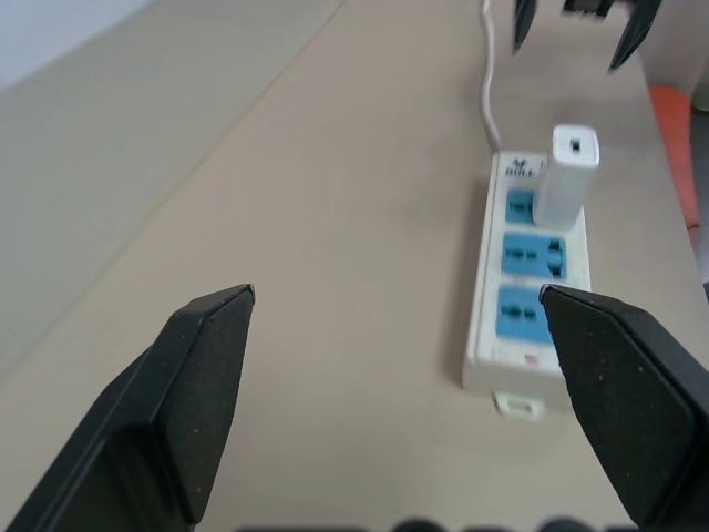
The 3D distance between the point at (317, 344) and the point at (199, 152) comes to 24.8 cm.
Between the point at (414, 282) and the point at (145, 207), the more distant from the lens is the point at (145, 207).
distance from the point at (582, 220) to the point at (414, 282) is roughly 10.3 cm
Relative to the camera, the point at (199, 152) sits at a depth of 40.3 cm.
